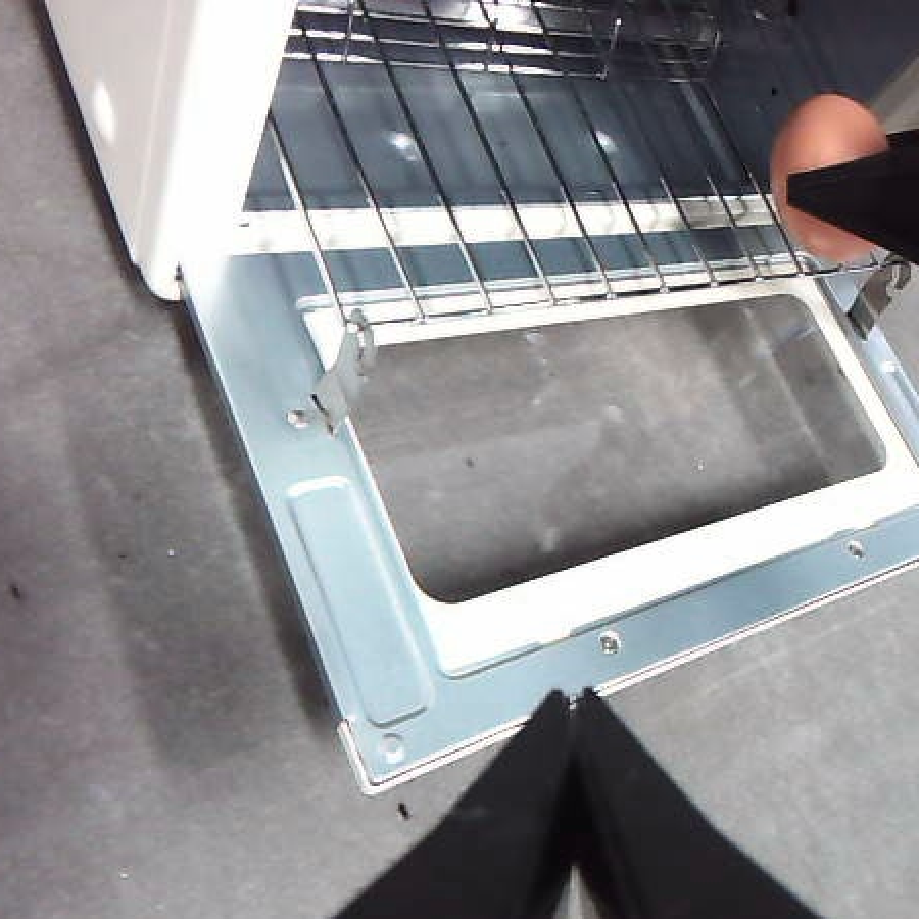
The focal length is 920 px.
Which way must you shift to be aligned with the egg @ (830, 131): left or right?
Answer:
right
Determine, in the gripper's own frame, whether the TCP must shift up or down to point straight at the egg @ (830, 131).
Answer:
up
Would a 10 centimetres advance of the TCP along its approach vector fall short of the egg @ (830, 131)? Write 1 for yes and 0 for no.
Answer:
1
